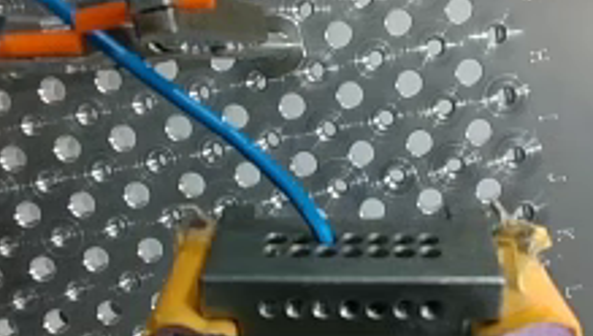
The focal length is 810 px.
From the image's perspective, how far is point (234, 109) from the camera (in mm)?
306

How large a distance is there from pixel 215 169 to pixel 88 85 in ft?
0.175

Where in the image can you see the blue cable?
(185, 104)

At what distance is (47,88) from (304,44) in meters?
0.093

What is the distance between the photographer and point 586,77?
0.288 metres

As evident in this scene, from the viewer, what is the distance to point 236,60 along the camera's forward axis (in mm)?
304

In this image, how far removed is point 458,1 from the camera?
0.290 meters

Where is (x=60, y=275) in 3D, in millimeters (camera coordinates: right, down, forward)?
(-87, 40, 308)

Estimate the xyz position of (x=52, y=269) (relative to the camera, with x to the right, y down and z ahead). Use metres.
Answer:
(-0.090, 0.038, 0.308)

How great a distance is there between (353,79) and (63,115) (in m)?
0.104

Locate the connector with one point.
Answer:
[342, 266]

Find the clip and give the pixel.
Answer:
(115, 23)

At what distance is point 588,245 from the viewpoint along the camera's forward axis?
0.974 feet

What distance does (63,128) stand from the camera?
0.986ft

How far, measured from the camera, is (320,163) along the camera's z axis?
30.6cm

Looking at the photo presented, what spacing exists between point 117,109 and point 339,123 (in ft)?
0.262

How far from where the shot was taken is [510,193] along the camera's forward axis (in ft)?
0.974
